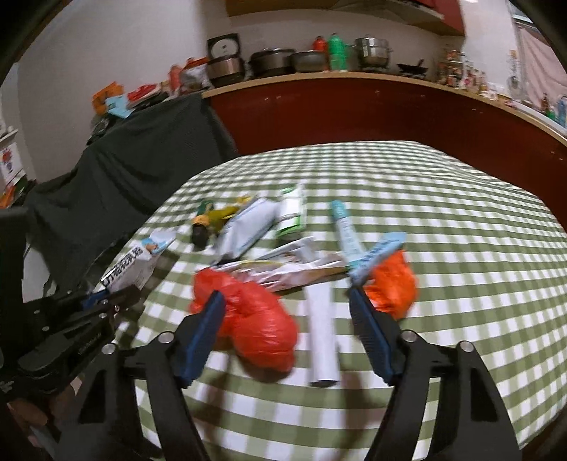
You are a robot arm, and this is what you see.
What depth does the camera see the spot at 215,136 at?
about 1.148 meters

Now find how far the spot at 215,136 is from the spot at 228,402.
about 1.317 meters

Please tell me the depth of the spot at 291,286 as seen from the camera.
about 0.176 meters

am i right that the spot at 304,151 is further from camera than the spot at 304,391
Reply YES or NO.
YES

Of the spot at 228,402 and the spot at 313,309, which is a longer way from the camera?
the spot at 313,309

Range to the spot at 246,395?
about 0.117 meters

